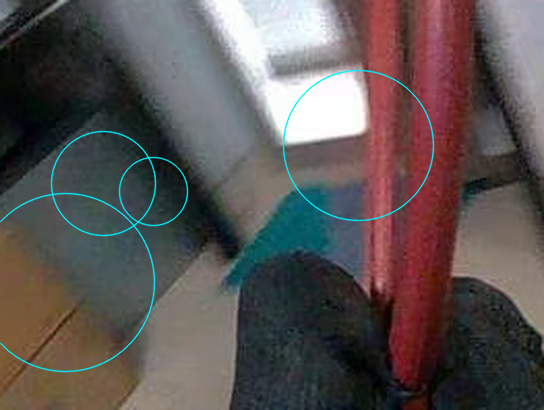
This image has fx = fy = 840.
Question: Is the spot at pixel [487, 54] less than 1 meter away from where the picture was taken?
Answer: yes

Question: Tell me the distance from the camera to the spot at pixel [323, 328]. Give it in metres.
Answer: 0.076 meters

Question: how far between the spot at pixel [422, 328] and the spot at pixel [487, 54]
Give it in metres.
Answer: 0.516 meters

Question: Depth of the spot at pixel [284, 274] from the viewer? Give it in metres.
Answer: 0.086 meters

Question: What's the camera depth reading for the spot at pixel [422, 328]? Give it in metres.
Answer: 0.069 meters

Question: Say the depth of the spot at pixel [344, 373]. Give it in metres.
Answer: 0.071 meters

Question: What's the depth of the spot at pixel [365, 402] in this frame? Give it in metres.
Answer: 0.068 meters

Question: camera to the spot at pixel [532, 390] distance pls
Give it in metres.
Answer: 0.068 meters

